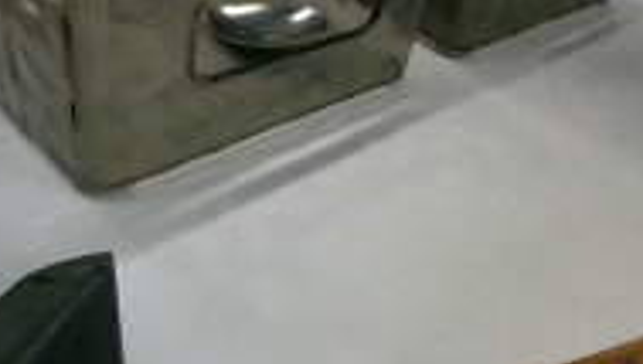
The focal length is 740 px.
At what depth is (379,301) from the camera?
0.21 m

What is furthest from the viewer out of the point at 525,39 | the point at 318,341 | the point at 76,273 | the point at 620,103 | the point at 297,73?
the point at 525,39

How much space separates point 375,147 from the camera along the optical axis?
275mm

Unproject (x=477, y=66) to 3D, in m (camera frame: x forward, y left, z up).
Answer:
(0.339, -0.071, 0.052)

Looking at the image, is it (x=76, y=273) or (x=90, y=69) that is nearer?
(x=76, y=273)

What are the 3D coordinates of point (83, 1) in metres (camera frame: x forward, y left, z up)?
(0.190, 0.059, 0.045)

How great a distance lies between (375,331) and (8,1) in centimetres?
14.0

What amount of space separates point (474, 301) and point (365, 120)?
0.313 ft

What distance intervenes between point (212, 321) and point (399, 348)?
0.170 ft

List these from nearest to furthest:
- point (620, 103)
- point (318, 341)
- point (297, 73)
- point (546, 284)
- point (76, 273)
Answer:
point (76, 273)
point (318, 341)
point (546, 284)
point (297, 73)
point (620, 103)

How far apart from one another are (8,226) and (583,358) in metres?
0.17

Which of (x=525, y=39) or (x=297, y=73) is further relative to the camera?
(x=525, y=39)

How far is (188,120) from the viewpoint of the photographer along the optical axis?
0.771 feet

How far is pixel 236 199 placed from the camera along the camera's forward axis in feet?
0.79

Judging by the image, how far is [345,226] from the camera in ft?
0.78

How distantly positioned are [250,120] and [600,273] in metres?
0.13

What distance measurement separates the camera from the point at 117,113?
215 mm

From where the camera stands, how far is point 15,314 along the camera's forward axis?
3.22 inches

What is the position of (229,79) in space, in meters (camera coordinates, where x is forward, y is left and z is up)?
(0.239, 0.029, 0.032)

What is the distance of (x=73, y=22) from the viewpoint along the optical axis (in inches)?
7.65

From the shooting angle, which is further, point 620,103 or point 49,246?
point 620,103

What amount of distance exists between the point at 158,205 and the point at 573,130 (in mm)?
175

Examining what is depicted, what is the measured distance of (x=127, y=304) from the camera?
0.20 meters
